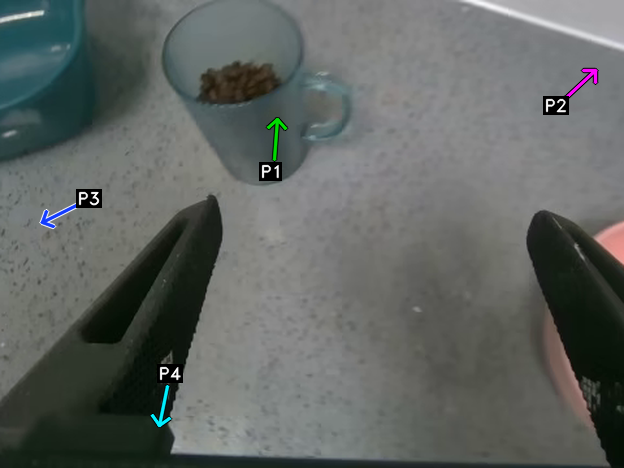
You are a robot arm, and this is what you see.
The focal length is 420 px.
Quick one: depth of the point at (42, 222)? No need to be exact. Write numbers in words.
thirty-four centimetres
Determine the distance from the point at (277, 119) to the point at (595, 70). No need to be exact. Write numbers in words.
thirty-one centimetres
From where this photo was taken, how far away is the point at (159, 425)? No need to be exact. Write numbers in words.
six centimetres
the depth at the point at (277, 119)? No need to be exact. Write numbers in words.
twenty-seven centimetres
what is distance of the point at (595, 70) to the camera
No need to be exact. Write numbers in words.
thirty-seven centimetres
